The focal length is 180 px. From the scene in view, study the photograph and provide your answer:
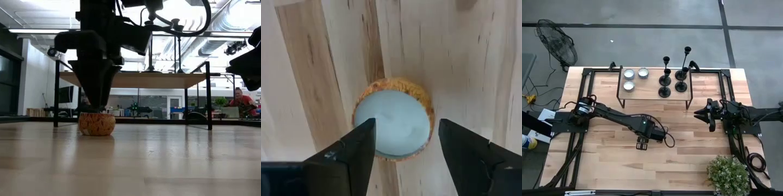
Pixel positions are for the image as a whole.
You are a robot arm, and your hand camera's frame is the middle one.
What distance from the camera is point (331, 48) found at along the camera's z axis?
0.500ft

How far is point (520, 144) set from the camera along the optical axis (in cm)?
15.0

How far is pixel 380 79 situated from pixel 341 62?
0.037m

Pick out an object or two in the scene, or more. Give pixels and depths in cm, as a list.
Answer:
- small orange patterned candle cup (394, 117): 12.0 cm

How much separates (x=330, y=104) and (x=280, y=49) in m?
0.067

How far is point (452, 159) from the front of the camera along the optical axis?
87 mm

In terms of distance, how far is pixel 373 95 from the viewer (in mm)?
116

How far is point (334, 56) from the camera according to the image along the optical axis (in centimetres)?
15.4

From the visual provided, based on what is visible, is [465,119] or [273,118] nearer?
[465,119]

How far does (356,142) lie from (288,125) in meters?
0.153

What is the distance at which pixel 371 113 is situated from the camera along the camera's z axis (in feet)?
0.398

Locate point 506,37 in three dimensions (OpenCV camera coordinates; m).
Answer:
(0.082, -0.043, 0.125)

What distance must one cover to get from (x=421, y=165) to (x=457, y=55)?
4.34 inches

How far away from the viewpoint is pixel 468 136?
0.080 metres

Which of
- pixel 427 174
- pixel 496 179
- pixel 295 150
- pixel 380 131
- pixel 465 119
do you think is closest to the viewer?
pixel 496 179

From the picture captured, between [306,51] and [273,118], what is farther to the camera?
[273,118]

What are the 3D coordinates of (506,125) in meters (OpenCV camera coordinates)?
(0.097, 0.024, 0.147)

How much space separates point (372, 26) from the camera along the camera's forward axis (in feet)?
0.459
